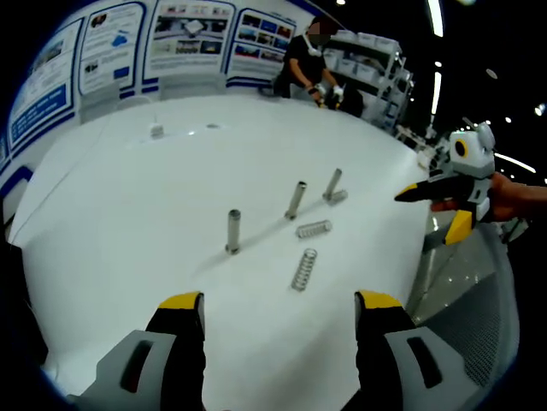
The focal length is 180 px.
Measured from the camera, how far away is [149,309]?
4.89 inches

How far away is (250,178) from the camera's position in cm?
31.1

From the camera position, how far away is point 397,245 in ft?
0.877

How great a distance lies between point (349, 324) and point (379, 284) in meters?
0.078

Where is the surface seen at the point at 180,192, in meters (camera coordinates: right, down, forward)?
(-0.146, -0.027, 0.249)

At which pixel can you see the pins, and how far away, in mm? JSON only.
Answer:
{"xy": [297, 199], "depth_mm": 236}

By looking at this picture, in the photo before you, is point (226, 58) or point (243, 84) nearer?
point (226, 58)

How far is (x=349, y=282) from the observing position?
0.198 metres

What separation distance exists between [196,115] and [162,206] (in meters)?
0.478

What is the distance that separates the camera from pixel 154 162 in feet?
0.952

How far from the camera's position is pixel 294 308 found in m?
0.164

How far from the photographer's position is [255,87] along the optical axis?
2.155m

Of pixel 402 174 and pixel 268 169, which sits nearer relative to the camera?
pixel 268 169

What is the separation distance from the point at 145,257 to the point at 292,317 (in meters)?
0.172

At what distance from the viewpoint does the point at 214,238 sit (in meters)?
0.206

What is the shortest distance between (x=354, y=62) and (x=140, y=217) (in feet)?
9.528

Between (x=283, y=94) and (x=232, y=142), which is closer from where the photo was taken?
(x=232, y=142)

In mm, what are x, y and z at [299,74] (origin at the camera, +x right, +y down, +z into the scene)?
(182, -1062, 1127)
